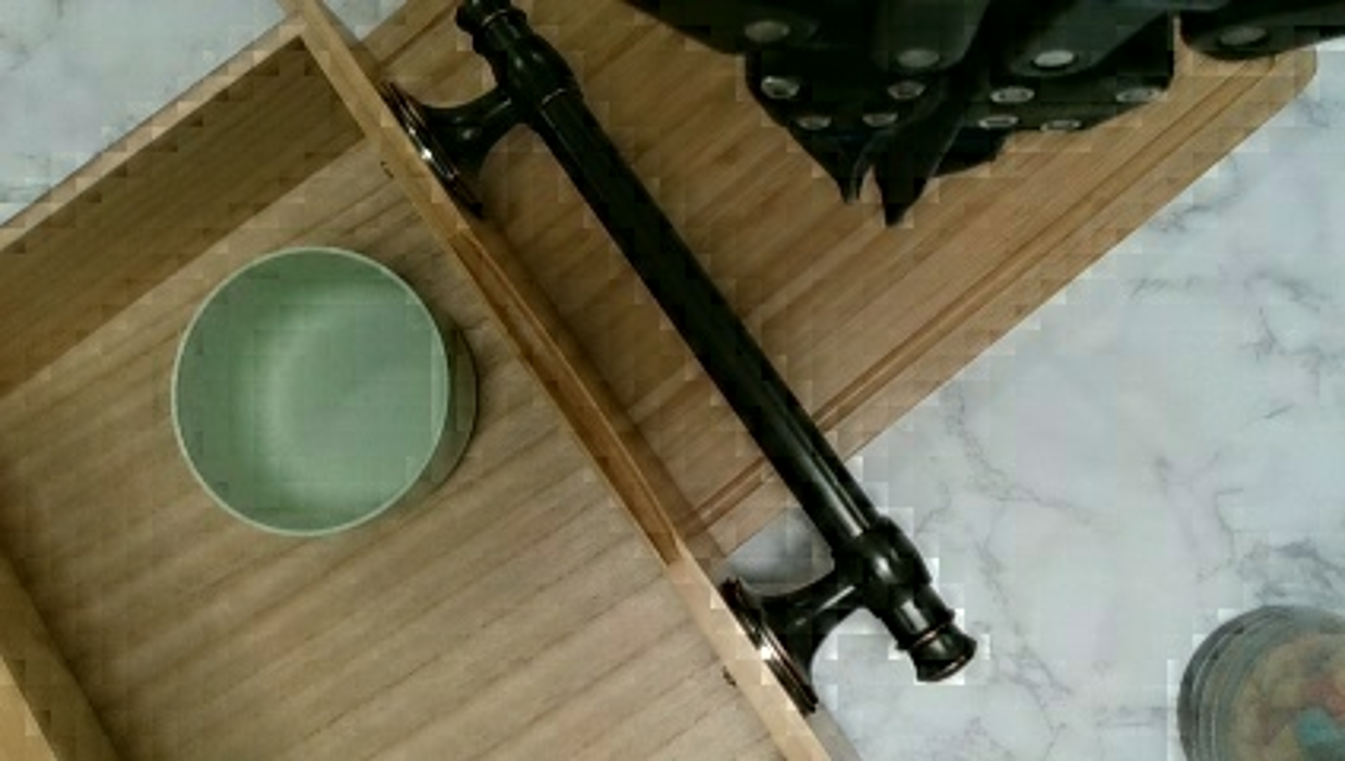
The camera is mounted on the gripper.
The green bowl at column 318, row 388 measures 11 cm across.
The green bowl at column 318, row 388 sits 42 cm from the camera.
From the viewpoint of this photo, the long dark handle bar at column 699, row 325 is 36 cm away.
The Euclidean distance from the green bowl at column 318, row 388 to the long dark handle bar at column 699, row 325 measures 18 cm.
